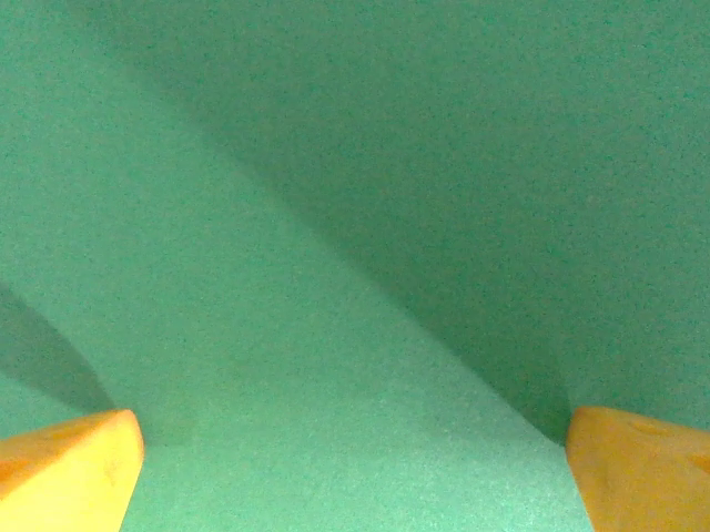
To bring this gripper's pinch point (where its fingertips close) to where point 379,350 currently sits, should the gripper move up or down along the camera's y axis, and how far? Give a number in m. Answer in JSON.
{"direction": "up", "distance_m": 0.018}

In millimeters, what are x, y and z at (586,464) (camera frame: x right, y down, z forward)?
(48, 40, 87)

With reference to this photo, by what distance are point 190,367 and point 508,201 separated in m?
0.074

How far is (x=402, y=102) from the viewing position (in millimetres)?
78

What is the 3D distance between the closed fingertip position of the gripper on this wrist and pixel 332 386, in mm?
11

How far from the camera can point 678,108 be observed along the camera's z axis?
7.7cm

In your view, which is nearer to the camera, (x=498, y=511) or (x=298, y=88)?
(x=298, y=88)

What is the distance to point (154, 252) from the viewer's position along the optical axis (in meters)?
0.087

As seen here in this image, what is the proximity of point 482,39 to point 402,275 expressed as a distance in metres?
0.045

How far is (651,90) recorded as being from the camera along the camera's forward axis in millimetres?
76

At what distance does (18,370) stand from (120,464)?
33 mm

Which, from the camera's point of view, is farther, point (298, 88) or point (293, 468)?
point (293, 468)

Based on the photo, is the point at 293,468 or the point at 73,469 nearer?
the point at 73,469

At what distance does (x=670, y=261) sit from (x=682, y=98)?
1.18 inches

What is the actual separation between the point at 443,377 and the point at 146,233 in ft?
0.222

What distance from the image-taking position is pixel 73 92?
0.080 m

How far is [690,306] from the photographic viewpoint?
0.283 ft

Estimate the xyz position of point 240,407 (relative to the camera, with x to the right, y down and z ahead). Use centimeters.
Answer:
(-2.4, 3.1, 9.6)

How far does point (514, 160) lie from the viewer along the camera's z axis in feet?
0.264

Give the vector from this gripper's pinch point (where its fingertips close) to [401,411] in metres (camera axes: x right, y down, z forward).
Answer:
(0.011, -0.004, 0.002)

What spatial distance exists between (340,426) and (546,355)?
0.153 feet

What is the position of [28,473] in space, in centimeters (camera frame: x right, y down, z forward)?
(-4.9, 3.2, 6.6)

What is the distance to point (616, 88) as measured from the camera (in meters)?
0.077

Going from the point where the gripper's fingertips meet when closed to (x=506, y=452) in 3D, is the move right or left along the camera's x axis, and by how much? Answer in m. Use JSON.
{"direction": "right", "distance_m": 0.034}

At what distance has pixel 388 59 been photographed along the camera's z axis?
0.252 feet
